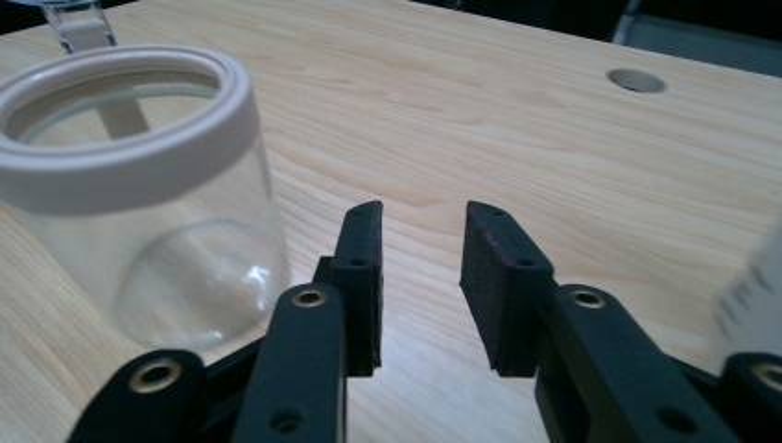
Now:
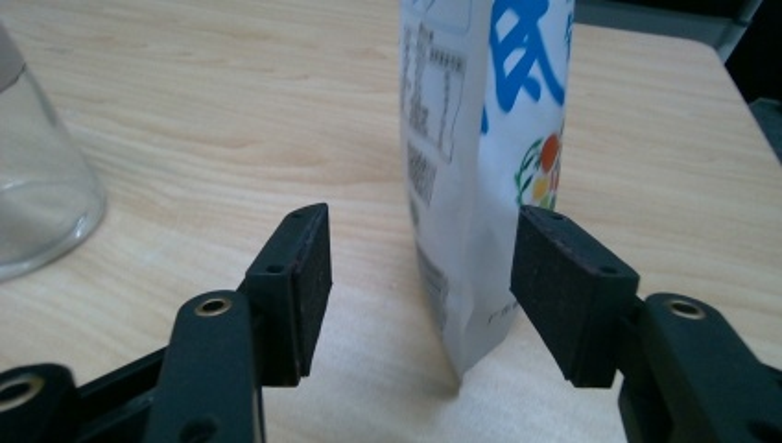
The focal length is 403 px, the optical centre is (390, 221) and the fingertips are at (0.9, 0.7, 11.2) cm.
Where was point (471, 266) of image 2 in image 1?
out of view
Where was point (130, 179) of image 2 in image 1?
[305, 232]
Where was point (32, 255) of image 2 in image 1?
[221, 323]
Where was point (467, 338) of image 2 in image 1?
out of view
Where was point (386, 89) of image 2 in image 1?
[571, 147]
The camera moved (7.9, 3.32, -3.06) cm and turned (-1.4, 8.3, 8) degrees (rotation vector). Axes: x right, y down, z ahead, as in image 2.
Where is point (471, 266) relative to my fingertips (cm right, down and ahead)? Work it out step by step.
In image 1: out of view, so can't triangulate
Depth by eye: about 12.1 cm
Right of the camera = (x - centre x) * depth / focal length = (471 - 390) * 12.1 / 403 = 2.4 cm
Down from the camera = (y - centre y) * depth / focal length = (266 - 221) * 12.1 / 403 = 1.4 cm
Offset = (right, down, depth) - fingertips = (2.4, 1.4, 12.1) - (0.9, 0.7, 11.2) = (1.5, 0.7, 0.9) cm
Between the fingers? maybe
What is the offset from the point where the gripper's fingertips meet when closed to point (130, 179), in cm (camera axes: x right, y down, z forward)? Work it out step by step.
In image 1: (305, 232)
Lens distortion: small
Corrected for the turn = (305, 232) rotated by (1.4, -8.3, -8) degrees = (244, 239)
Disparity in x = 244 - 130 = 114 px
Pixels from centre = 244 - 390 = -146 px
Depth = (focal length * move right - pixels from centre * move ahead) / disparity = (403 * 7.9 - (-146) * (-3.06)) / 114 = (3183.7 - 446.76) / 114 = 2736.94 / 114 = 24.0 cm
Right of the camera: about -15.7 cm
Down from the camera: about -2.5 cm
Offset = (right, down, depth) - fingertips = (-15.7, -2.5, 24.0) - (0.9, 0.7, 11.2) = (-16.6, -3.2, 12.8) cm
Between the fingers? no
